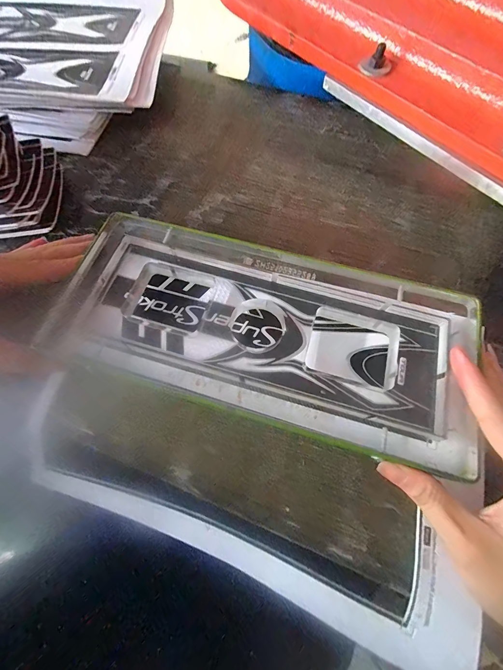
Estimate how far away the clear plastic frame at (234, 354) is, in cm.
22.2
